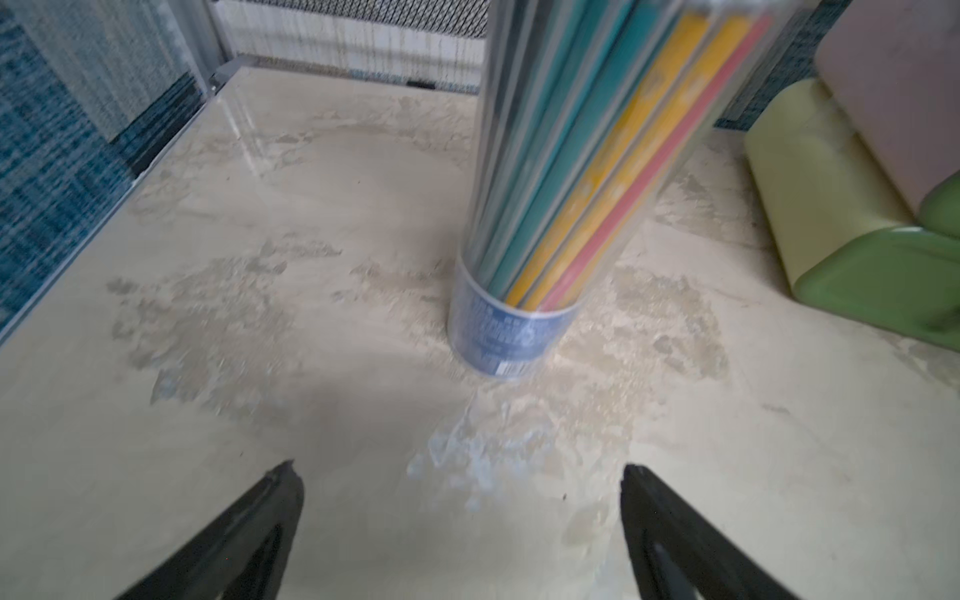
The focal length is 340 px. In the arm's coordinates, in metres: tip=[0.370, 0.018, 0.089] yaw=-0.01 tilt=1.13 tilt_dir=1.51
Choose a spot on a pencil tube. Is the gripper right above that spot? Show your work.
Pencil tube: pixel (575, 278)
Where the gripper would land: (448, 514)
Error right in the picture ≈ 0.038 m
Error up in the picture ≈ 0.059 m
Picture right, in the arm's axes = (cos(yaw), sin(yaw)) = (cos(-0.01), sin(-0.01)) = (1.000, -0.010)
Picture up, in the arm's axes = (-sin(yaw), cos(yaw)) = (0.010, 1.000)
Move = error right * picture right + error up * picture up = 0.038 * (1.000, -0.010) + 0.059 * (0.010, 1.000) = (0.039, 0.059) m
Target = tip + move = (0.370, 0.018) + (0.039, 0.059) = (0.409, 0.077) m
Length of the move = sqrt(0.039^2 + 0.059^2) = 0.071 m
Lined up (within 0.02 m)? 0.071 >= 0.02, so no
